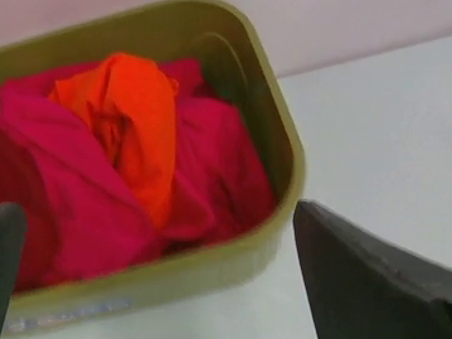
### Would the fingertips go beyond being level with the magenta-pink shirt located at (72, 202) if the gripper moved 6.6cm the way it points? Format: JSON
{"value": false}

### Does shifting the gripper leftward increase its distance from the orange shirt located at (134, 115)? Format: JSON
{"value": false}

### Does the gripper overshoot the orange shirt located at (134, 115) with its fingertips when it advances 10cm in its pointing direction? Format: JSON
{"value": false}

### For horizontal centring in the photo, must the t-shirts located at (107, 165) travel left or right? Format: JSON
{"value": "right"}

